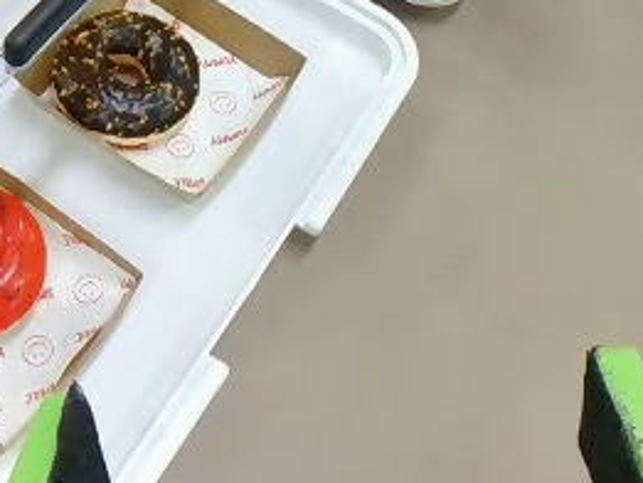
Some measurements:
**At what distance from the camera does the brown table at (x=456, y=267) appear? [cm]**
about 57.5 cm

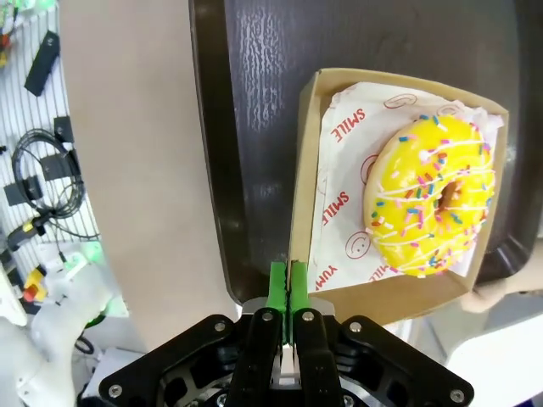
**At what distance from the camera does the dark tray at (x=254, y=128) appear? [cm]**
about 41.1 cm

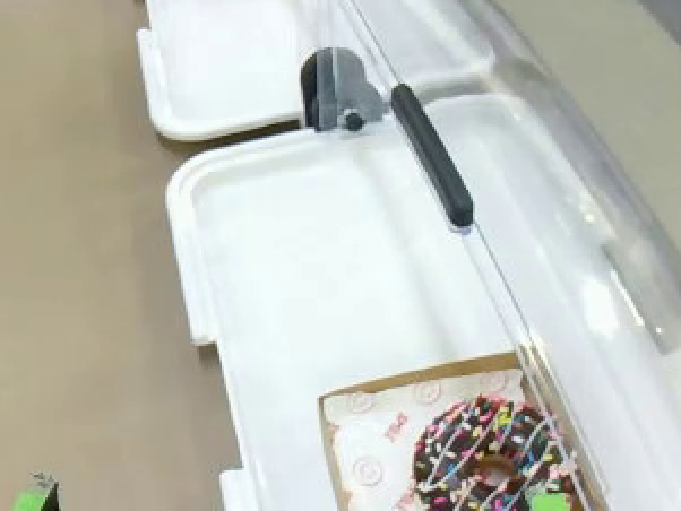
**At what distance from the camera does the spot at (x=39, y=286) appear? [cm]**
about 60.3 cm

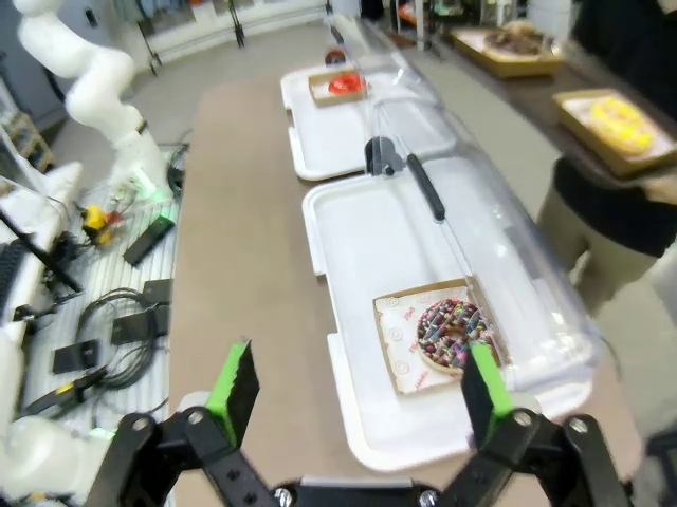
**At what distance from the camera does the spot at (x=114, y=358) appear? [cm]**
about 68.6 cm

